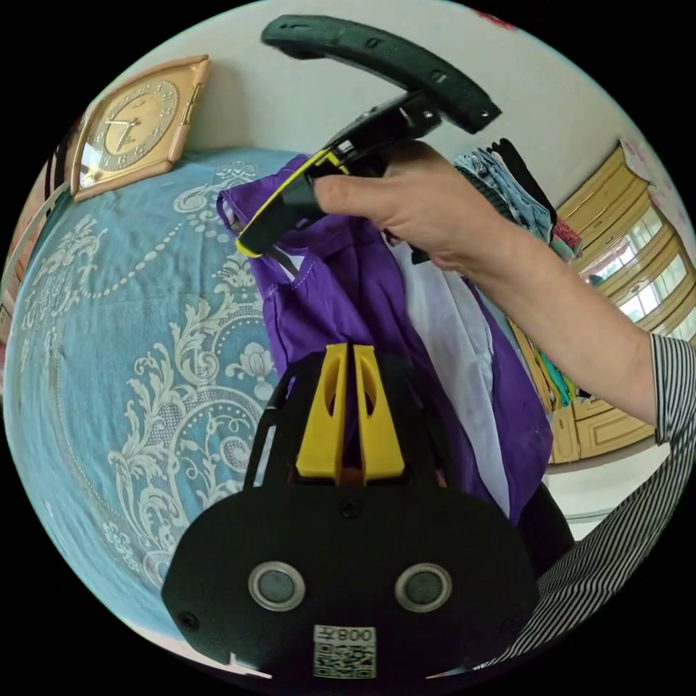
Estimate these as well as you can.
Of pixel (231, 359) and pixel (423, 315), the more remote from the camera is pixel (423, 315).
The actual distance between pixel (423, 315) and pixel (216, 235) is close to 38.1 centimeters.
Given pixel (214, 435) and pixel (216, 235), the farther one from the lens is pixel (216, 235).
